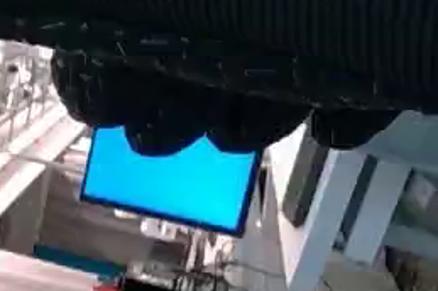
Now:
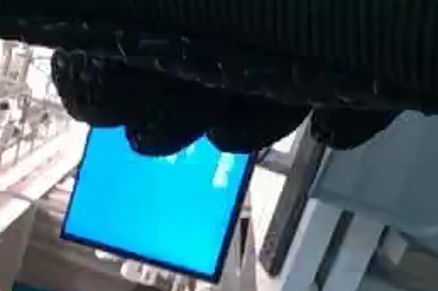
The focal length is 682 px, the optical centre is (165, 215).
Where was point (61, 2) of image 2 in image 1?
on the gripper
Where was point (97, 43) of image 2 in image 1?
on the gripper
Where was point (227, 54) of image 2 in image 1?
on the gripper
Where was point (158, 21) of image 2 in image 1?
on the gripper
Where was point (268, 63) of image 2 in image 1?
on the gripper
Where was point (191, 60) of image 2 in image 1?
on the gripper
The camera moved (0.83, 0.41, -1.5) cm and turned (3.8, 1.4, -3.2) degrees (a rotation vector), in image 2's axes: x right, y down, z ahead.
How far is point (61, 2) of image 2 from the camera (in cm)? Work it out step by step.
In image 1: it moves with the camera, so can't triangulate
Estimated depth ≈ 7.3 cm
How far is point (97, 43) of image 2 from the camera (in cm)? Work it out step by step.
In image 1: it moves with the camera, so can't triangulate
Estimated depth ≈ 7.6 cm
